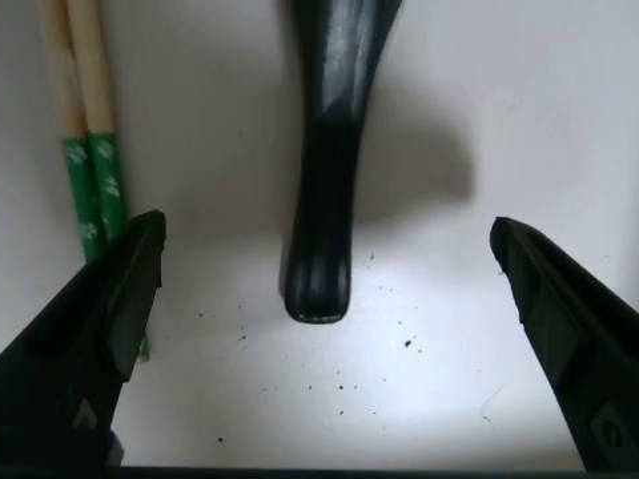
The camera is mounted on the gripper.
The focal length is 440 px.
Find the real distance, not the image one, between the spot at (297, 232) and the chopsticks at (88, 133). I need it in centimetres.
Roughly 7.0 cm.

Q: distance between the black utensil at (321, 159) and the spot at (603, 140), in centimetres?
Roughly 9.9 cm.

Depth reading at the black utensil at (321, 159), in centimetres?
Roughly 13.1 cm.

